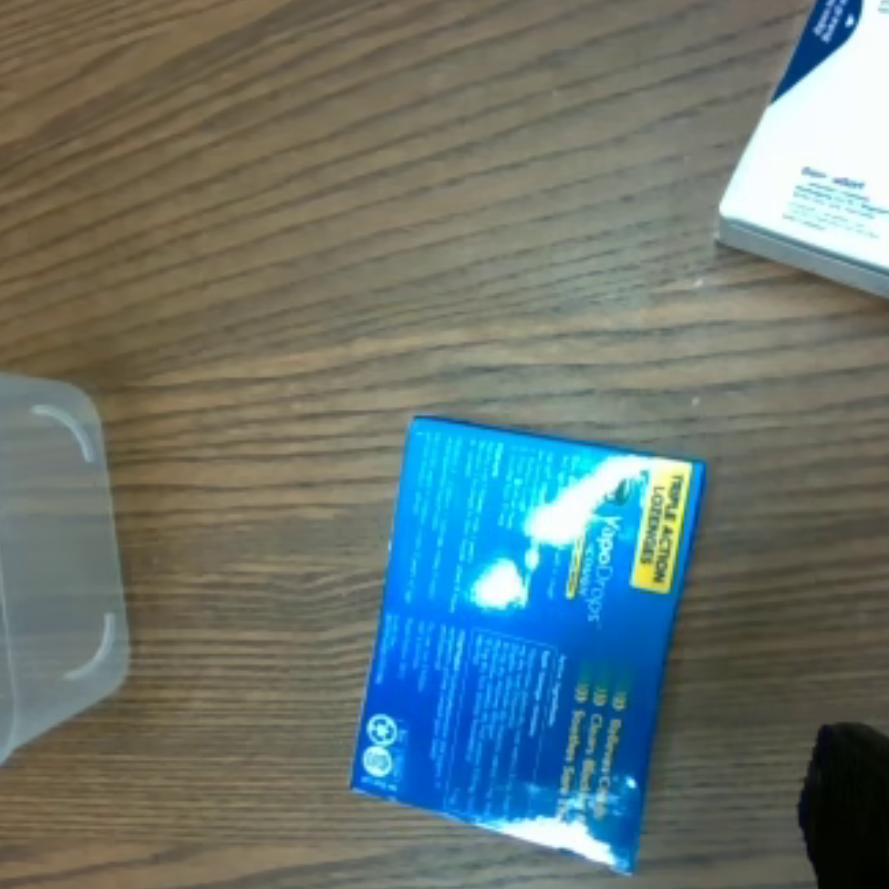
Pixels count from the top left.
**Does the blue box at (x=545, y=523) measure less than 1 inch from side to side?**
No.

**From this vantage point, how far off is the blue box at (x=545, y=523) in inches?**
About 9.5 inches.

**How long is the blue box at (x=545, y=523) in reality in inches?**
About 4.3 inches.

